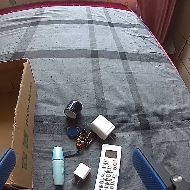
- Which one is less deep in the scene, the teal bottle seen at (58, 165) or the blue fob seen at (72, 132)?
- the teal bottle
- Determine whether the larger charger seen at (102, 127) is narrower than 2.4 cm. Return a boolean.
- false
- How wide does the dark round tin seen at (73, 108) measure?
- about 3.8 cm
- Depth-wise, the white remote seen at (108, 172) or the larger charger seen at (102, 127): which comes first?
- the white remote
